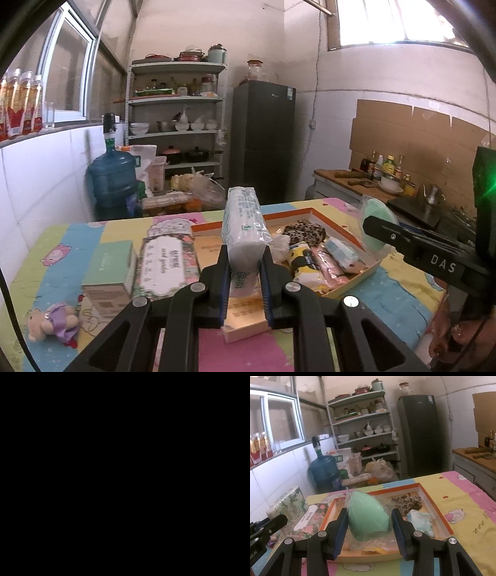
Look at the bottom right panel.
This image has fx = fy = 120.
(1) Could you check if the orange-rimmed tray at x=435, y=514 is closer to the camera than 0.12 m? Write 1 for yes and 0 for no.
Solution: 0
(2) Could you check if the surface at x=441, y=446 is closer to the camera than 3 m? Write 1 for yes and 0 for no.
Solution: 1
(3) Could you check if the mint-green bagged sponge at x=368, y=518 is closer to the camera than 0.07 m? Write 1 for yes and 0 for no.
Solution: 0
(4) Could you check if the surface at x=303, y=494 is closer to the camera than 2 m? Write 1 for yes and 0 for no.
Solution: 1
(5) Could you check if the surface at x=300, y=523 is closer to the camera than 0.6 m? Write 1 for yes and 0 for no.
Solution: 1
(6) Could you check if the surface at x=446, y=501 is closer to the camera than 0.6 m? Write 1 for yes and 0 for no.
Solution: 1
